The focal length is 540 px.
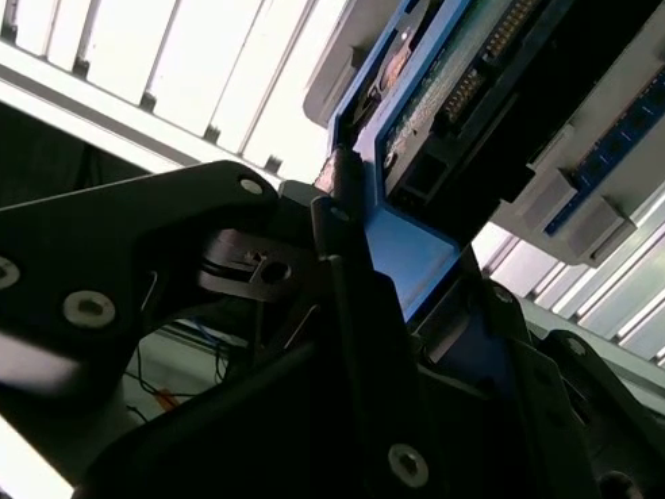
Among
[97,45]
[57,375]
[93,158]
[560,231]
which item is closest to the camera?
[57,375]

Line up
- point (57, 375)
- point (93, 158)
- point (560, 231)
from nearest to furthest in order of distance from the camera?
point (57, 375) < point (560, 231) < point (93, 158)

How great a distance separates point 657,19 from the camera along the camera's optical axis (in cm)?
26.4

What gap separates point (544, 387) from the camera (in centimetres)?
9.0

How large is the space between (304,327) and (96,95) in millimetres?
275

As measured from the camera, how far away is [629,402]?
0.341 feet

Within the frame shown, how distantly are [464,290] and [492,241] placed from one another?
0.230 metres

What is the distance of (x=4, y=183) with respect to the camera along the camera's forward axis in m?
1.278

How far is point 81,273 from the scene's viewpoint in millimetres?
74

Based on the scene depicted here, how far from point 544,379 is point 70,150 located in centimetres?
130.9

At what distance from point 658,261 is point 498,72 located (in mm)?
301

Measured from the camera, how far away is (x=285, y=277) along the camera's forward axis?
0.111 meters

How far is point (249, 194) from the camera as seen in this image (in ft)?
0.348

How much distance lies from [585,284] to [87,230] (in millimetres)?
347

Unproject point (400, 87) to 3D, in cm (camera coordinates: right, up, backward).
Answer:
(2.0, 4.7, -15.5)

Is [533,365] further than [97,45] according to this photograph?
No

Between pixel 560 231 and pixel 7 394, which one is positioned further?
pixel 560 231

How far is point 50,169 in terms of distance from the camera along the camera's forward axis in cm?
124.8

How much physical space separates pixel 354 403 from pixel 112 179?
1.268 m

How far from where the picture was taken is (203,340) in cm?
131.1

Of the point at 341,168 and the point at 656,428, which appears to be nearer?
the point at 656,428

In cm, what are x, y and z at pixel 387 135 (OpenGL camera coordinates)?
(1.6, 3.2, -15.1)

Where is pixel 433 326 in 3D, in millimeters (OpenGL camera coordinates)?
(25, -19, -131)
